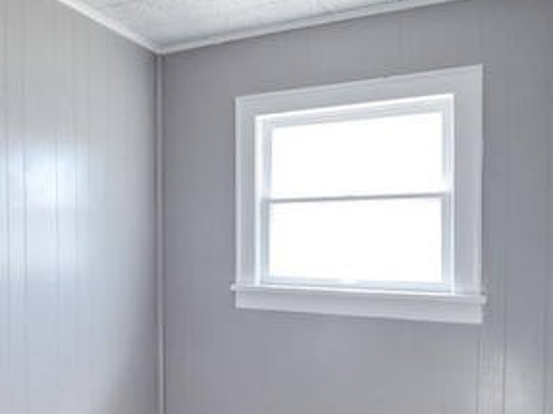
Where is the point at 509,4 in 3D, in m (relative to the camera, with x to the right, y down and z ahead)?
(0.90, -0.81, 2.54)

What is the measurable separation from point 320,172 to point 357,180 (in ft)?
0.59

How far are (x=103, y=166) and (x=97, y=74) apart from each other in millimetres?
437

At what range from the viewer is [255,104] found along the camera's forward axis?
2815 millimetres

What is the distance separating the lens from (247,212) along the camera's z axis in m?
2.80

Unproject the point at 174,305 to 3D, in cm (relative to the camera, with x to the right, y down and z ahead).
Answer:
(-59, 55, 287)

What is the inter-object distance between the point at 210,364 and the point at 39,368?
1.02m

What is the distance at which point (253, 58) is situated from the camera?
2.83 metres

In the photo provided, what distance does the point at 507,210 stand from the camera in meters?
2.49

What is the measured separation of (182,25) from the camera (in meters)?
2.68

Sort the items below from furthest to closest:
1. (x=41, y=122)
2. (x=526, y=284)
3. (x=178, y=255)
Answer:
1. (x=178, y=255)
2. (x=526, y=284)
3. (x=41, y=122)

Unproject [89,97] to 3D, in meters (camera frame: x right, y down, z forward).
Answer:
(-0.88, -0.51, 2.39)

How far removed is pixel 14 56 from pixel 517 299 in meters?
2.25

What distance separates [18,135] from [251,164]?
123cm

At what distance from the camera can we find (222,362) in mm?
2759

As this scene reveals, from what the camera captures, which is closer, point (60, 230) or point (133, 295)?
point (60, 230)

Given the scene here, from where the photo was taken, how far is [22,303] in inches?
74.9

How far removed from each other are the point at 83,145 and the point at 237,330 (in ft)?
4.01

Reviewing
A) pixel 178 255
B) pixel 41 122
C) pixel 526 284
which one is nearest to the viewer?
pixel 41 122

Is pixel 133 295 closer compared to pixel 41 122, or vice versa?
pixel 41 122

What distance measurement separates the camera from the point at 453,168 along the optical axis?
8.40 ft

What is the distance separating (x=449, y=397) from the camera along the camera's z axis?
2.48 m

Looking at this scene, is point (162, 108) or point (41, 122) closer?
point (41, 122)
